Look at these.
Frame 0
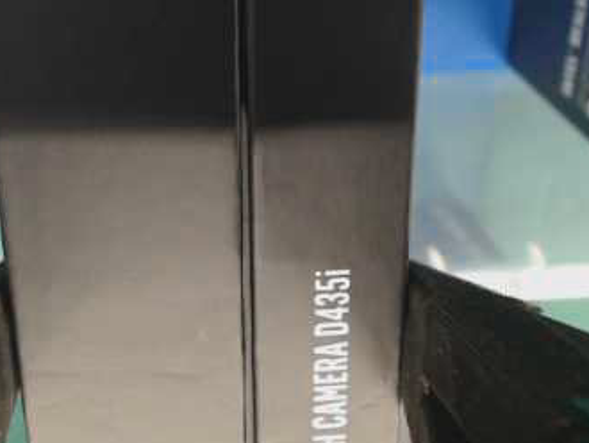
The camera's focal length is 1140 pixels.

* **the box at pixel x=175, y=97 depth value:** 13.9 cm
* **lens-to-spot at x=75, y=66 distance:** 13.6 cm
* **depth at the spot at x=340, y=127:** 14.3 cm
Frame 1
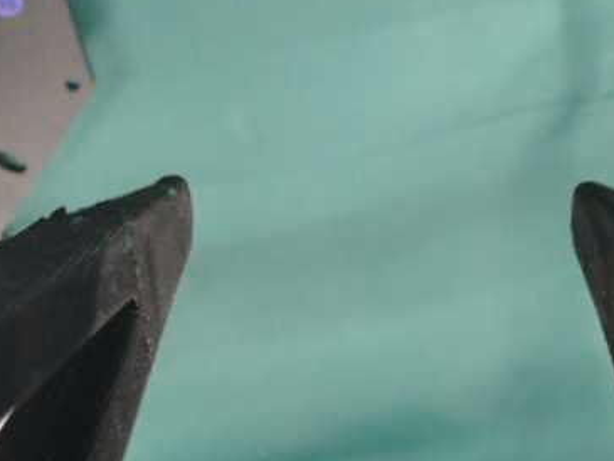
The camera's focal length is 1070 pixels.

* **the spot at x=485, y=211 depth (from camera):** 45.1 cm
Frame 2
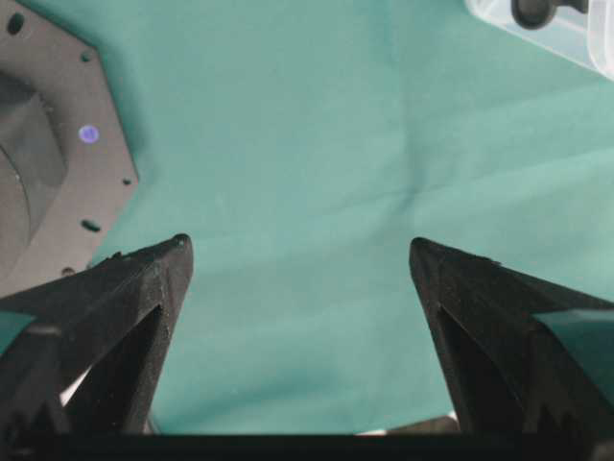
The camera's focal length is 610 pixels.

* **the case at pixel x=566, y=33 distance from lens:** 27.0 cm
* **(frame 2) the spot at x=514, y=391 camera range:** 10.3 cm
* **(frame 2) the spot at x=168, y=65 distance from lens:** 37.1 cm
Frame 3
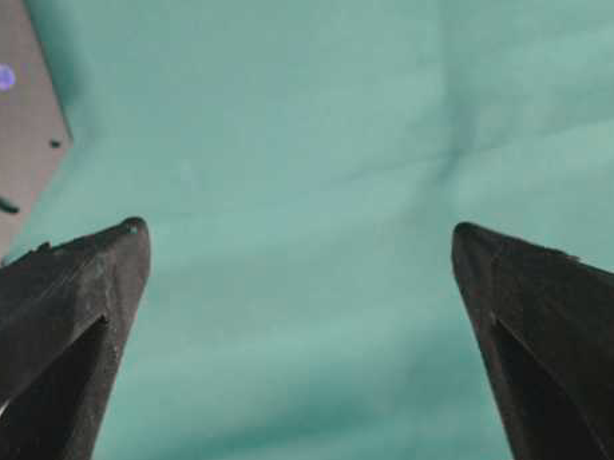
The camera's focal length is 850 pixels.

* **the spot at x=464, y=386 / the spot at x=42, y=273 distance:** 41.8 cm
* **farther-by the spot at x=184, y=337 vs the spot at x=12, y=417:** 33.2 cm
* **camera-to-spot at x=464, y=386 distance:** 51.2 cm
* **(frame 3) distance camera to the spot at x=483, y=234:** 15.0 cm
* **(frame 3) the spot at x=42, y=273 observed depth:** 12.6 cm
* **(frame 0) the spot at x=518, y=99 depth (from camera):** 43.9 cm
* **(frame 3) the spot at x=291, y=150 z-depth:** 41.9 cm
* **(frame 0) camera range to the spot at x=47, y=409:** 15.3 cm
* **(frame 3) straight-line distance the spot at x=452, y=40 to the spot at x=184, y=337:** 21.0 cm
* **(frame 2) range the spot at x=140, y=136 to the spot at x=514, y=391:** 32.8 cm
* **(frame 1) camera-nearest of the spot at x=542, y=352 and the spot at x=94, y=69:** the spot at x=94, y=69
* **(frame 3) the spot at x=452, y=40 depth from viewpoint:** 40.4 cm
